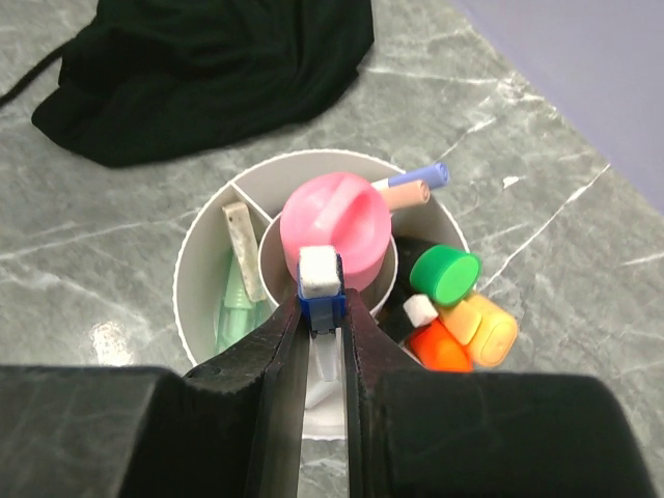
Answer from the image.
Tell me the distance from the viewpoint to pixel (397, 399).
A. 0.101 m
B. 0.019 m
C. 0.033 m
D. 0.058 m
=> C
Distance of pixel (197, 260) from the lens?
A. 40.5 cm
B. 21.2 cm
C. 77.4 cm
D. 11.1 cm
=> B
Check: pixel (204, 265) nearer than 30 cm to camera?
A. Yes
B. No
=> A
